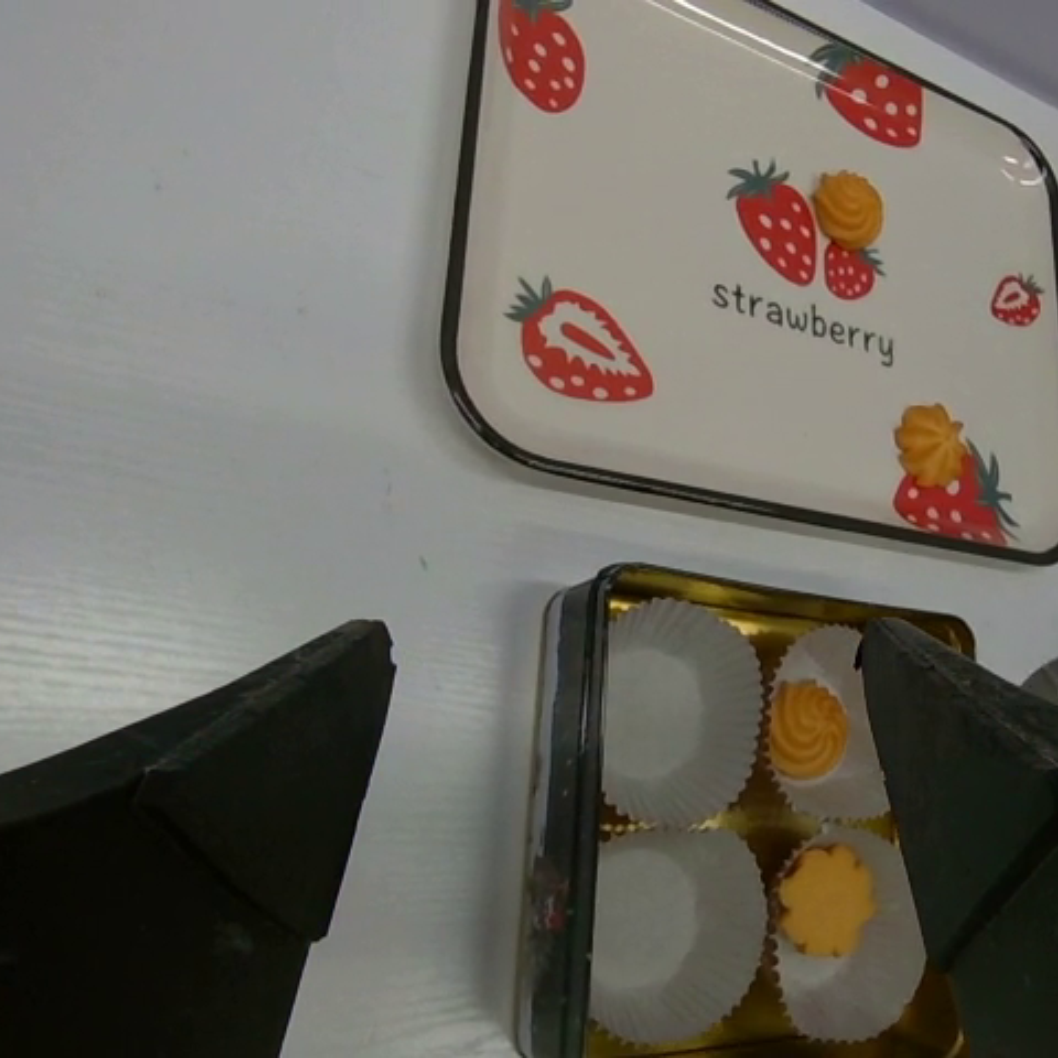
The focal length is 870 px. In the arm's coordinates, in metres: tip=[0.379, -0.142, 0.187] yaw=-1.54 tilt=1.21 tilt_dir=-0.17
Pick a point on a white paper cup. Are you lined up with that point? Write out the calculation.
White paper cup: at (684, 673)
Going straight down, the gripper lands at: (410, 710)
Error right in the picture ≈ 0.104 m
Error up in the picture ≈ 0.018 m
Picture right, in the arm's axes = (cos(yaw), sin(yaw)) = (cos(-1.54), sin(-1.54)) = (0.031, -1.000)
Picture up, in the arm's axes = (-sin(yaw), cos(yaw)) = (1.000, 0.031)
Move = error right * picture right + error up * picture up = 0.104 * (0.031, -1.000) + 0.018 * (1.000, 0.031) = (0.021, -0.103) m
Target = tip + move = (0.379, -0.142) + (0.021, -0.103) = (0.400, -0.245) m
Distance to move = sqrt(0.021^2 + (-0.103)^2) = 0.105 m
Lined up (within 0.02 m)? 0.105 >= 0.02, so no
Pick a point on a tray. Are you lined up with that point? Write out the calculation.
Tray: at (644, 340)
Going straight down, the gripper lands at: (410, 710)
Error right in the picture ≈ 0.085 m
Error up in the picture ≈ 0.157 m
Picture right, in the arm's axes = (cos(yaw), sin(yaw)) = (cos(-1.54), sin(-1.54)) = (0.031, -1.000)
Picture up, in the arm's axes = (-sin(yaw), cos(yaw)) = (1.000, 0.031)
Move = error right * picture right + error up * picture up = 0.085 * (0.031, -1.000) + 0.157 * (1.000, 0.031) = (0.160, -0.080) m
Target = tip + move = (0.379, -0.142) + (0.160, -0.080) = (0.539, -0.222) m
Distance to move = sqrt(0.160^2 + (-0.080)^2) = 0.179 m
Lined up (within 0.02 m)? 0.179 >= 0.02, so no
